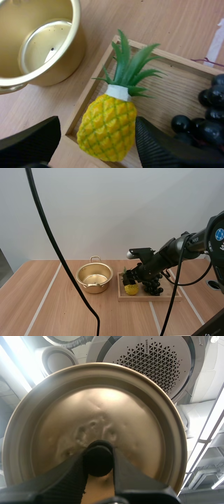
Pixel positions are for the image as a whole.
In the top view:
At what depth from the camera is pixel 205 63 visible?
179 millimetres

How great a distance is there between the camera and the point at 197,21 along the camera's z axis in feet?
0.65

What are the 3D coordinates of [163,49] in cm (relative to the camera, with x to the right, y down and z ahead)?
(7.5, -5.3, 19.9)

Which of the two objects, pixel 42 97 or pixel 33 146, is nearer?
pixel 33 146

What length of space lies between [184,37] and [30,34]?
0.27 m

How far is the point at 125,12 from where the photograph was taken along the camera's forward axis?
0.760 ft

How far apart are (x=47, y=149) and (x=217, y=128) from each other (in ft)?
0.45

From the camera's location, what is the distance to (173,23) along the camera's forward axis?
0.21 meters

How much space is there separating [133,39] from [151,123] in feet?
0.43

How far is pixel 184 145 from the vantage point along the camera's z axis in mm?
67

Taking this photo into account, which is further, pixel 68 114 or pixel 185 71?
pixel 68 114

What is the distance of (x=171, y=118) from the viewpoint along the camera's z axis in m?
0.16

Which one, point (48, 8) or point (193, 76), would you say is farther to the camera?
point (48, 8)

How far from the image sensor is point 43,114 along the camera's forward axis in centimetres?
21.3

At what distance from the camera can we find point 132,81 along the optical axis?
0.459 ft

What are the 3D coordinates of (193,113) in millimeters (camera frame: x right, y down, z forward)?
(96, 34, 159)

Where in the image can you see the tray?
(175, 87)

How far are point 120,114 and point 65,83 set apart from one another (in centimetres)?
13.1
